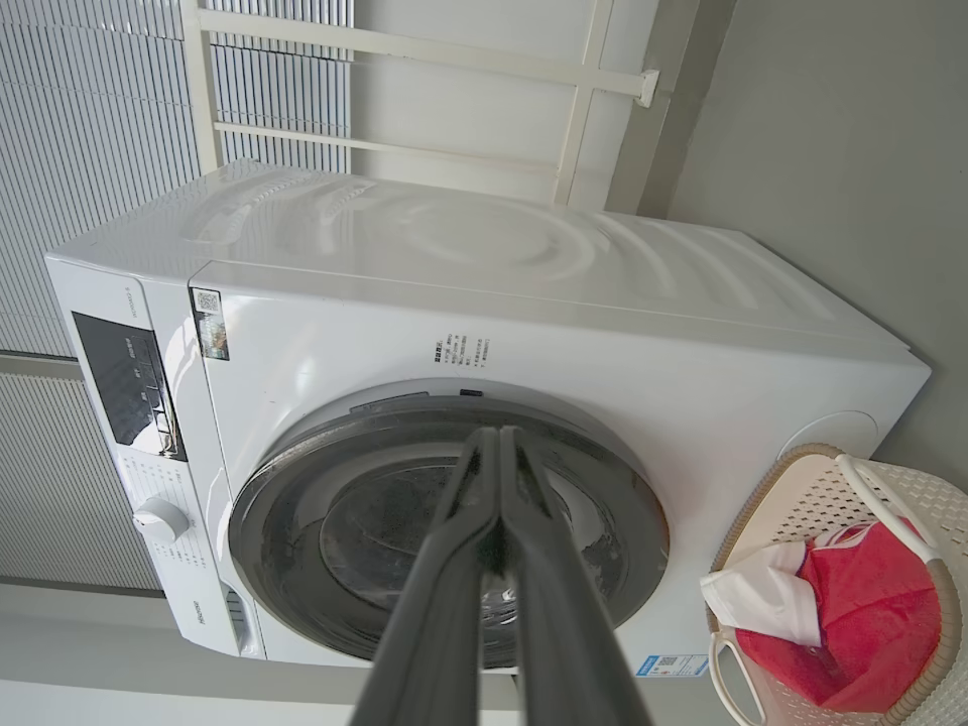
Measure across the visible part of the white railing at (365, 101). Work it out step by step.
Physical span ≈ 103.4 cm
Edges: (192, 101), (651, 101)
Span in pixels = 651 − 192 = 459 px
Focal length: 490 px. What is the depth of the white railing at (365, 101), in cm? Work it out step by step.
Distance from the camera = focal length × physical span ÷ span in pixels = 490 × 103.4 ÷ 459 = 110.4 cm
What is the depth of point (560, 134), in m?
1.22
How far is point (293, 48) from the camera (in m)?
1.10
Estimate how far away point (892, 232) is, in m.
0.53
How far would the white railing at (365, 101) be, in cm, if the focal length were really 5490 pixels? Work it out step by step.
Distance from the camera = focal length × physical span ÷ span in pixels = 5490 × 103.4 ÷ 459 = 1236.7 cm
